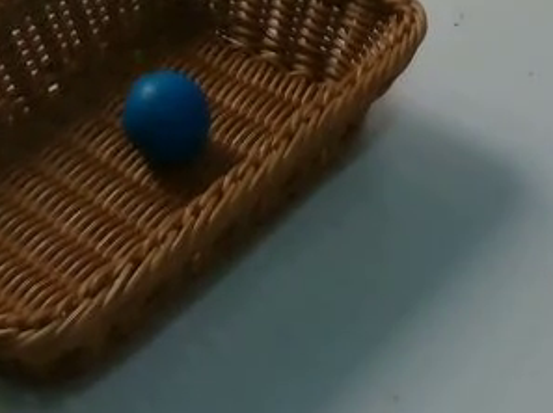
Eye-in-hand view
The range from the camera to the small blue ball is 54.2 cm.
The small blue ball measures 4.2 cm across.
